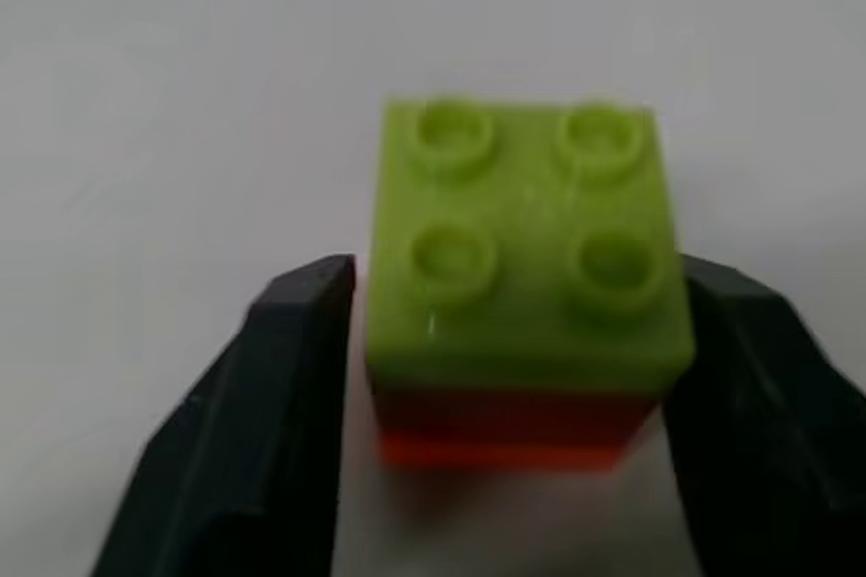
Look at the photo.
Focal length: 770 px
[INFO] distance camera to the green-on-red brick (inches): 3
